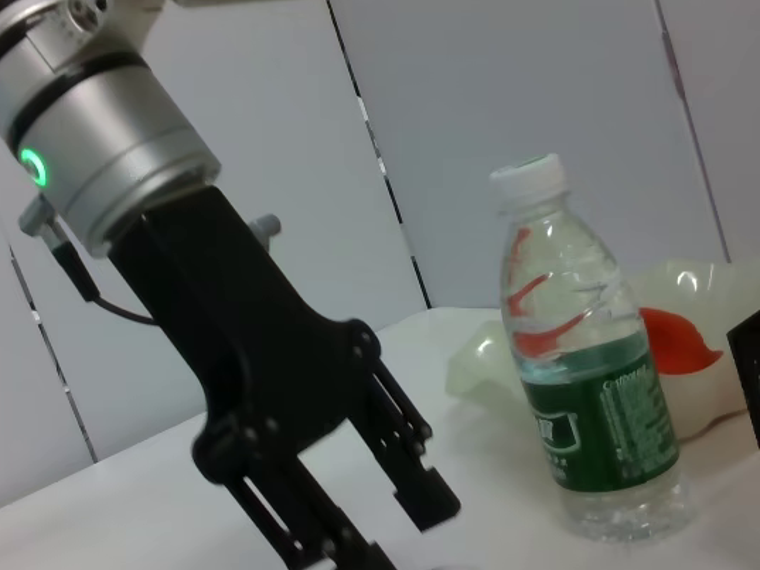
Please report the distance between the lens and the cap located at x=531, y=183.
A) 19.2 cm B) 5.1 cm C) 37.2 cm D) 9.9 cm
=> C
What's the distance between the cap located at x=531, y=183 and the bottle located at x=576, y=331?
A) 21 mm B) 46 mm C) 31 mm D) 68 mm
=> D
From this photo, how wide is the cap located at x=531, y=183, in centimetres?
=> 1.8 cm.
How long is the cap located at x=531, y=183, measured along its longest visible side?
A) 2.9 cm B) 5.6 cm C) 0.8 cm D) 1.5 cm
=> A
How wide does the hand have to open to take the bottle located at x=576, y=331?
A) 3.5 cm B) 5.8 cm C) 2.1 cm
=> B
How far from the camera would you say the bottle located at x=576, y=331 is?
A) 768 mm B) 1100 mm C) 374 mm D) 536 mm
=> C
